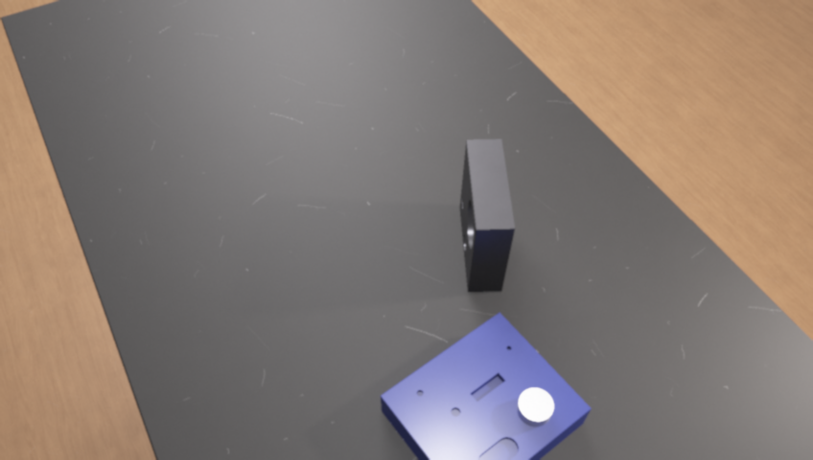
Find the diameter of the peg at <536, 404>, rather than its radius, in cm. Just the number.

3

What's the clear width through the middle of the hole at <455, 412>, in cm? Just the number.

1

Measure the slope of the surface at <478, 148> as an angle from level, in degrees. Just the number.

0

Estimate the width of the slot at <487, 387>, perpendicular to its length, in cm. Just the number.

1

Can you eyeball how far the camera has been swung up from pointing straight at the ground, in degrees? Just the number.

36

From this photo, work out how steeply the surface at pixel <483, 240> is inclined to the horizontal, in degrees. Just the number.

90

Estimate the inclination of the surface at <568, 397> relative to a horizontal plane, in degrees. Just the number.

0

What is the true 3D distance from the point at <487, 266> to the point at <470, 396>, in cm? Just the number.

14

